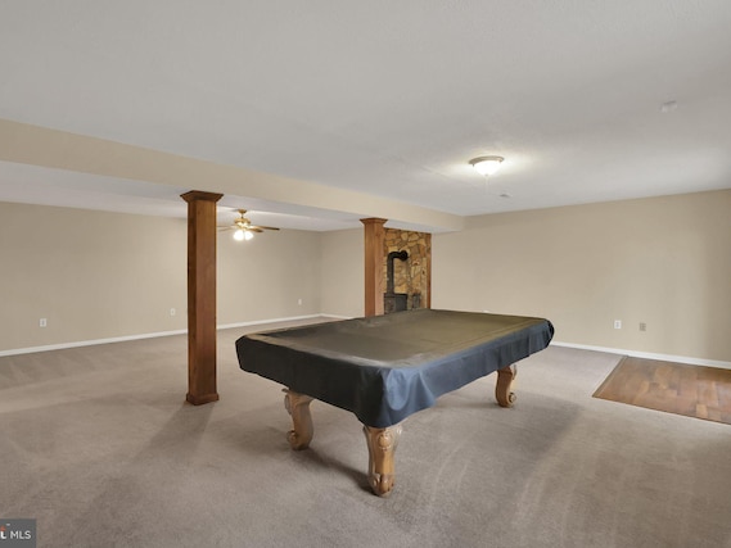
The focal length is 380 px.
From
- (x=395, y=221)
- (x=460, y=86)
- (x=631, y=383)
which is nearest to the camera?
(x=460, y=86)

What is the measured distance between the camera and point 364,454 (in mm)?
2460

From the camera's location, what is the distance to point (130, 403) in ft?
10.9

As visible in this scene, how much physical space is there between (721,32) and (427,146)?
1726mm

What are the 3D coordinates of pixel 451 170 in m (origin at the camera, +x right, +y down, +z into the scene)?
(0.83, -1.01, 3.67)

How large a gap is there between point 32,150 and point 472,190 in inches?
162

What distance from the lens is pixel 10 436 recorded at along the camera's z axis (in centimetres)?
264

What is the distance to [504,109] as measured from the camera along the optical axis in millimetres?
2305

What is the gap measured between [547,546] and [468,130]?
2395 millimetres

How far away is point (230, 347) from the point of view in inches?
220

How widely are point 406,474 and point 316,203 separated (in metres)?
2.98

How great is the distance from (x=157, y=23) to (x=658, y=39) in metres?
2.05

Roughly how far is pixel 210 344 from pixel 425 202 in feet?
11.3

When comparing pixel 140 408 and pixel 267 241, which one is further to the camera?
pixel 267 241

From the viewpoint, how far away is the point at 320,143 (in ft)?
9.48

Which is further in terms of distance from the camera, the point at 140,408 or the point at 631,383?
the point at 631,383

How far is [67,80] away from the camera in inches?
75.0

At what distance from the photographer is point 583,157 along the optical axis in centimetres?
327

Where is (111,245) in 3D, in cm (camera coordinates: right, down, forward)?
(-405, -45, 592)

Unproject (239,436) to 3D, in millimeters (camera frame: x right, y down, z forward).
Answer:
(-908, 1174, 2700)

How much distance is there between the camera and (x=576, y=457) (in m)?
2.43

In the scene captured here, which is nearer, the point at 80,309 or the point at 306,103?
the point at 306,103

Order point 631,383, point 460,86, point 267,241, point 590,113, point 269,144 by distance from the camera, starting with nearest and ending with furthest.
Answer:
point 460,86
point 590,113
point 269,144
point 631,383
point 267,241
